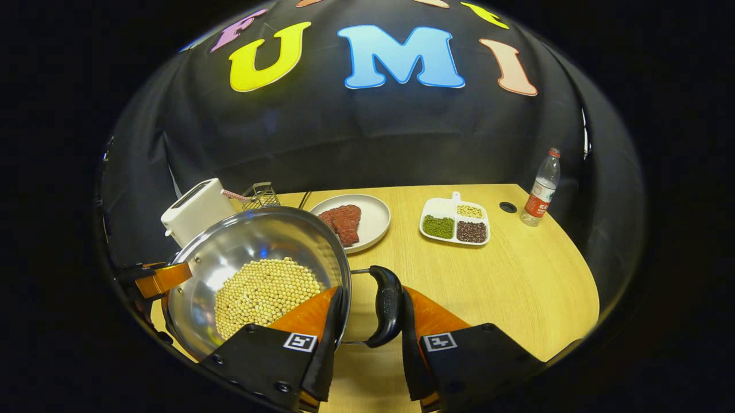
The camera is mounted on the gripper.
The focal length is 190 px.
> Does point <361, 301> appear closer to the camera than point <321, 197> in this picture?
Yes.
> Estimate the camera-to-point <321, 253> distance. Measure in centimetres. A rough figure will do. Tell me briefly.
Looks like 21 cm.
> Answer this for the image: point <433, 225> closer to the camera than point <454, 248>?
No.
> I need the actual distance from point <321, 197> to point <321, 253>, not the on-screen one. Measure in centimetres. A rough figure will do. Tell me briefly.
Somewhere around 40 cm.
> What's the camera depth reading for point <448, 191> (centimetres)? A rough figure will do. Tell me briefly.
That's 54 cm.
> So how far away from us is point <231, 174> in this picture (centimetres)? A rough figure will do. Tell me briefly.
The camera is 57 cm from point <231, 174>.
